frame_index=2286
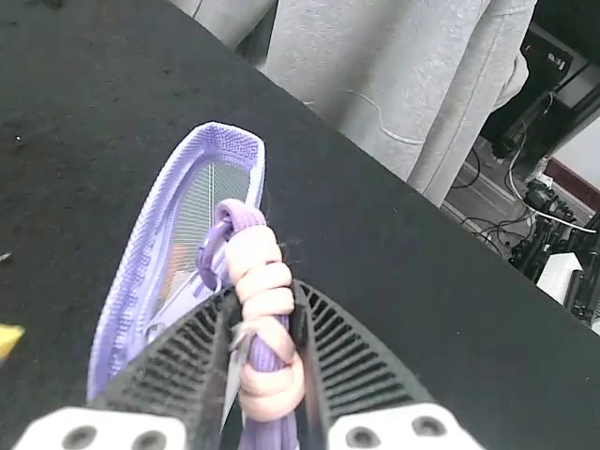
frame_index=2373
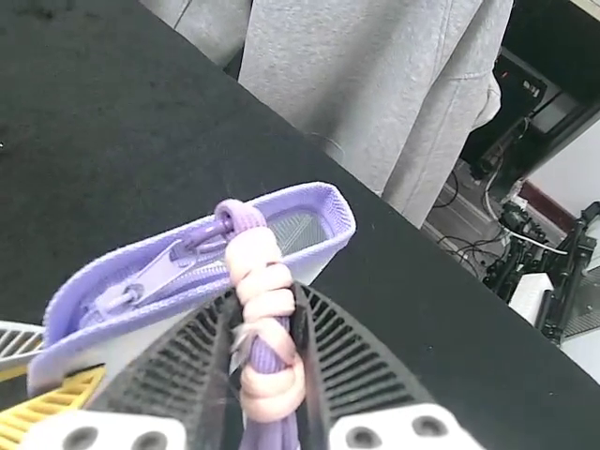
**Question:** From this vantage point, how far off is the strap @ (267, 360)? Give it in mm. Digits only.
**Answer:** 111

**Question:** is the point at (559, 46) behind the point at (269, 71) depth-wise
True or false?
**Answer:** true

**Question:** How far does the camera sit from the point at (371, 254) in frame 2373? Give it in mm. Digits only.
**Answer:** 423

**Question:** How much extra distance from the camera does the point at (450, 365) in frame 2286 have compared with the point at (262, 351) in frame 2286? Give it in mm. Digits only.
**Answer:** 251

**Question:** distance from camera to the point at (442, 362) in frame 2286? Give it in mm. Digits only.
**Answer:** 364

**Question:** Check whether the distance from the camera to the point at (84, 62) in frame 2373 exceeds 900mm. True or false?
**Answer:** false

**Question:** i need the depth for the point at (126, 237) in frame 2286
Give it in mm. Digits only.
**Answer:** 350

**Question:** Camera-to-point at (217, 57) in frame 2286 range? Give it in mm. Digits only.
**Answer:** 464

